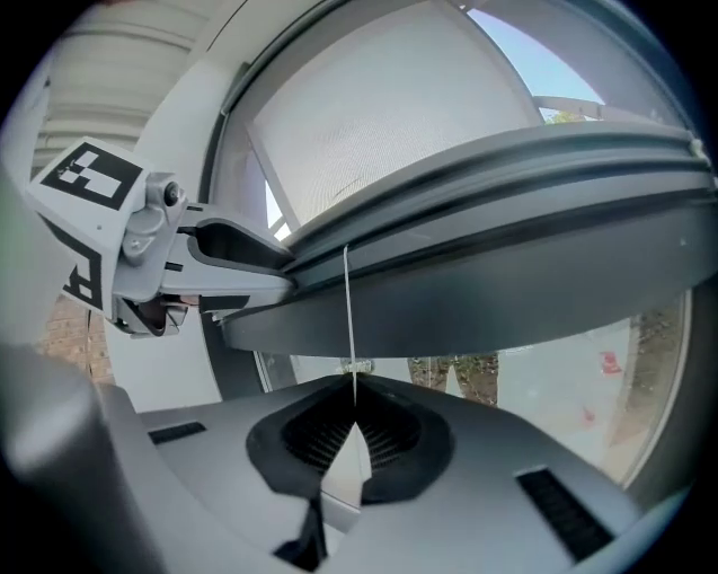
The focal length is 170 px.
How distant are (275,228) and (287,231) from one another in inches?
1.93

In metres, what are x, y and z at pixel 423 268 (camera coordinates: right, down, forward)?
(0.043, -0.012, 0.111)

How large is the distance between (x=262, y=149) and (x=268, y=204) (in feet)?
0.708

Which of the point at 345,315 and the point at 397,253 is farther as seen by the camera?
the point at 345,315

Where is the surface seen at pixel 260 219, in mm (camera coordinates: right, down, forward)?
(-332, -231, 512)

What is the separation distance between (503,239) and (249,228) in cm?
19.6

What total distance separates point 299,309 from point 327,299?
0.035 m

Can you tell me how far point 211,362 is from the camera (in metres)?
0.310

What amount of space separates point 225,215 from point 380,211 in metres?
0.129

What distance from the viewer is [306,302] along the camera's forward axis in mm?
151

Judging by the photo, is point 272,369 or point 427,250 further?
point 272,369

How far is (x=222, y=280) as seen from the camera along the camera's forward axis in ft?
0.304

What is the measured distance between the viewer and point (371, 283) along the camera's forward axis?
0.125 meters

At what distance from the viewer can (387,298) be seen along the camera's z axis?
122 mm

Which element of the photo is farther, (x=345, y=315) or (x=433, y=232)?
(x=345, y=315)

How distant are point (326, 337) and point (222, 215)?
0.139 metres

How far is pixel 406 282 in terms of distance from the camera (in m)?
0.116

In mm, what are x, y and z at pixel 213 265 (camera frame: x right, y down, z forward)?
(-97, -15, 93)

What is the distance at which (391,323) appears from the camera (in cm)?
12.3

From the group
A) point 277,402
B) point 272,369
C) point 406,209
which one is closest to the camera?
point 277,402

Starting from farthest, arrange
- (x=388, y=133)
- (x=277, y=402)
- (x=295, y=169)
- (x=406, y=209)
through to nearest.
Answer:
(x=295, y=169)
(x=388, y=133)
(x=406, y=209)
(x=277, y=402)

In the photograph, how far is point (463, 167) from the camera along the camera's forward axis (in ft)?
0.256

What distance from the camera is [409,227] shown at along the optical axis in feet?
0.320
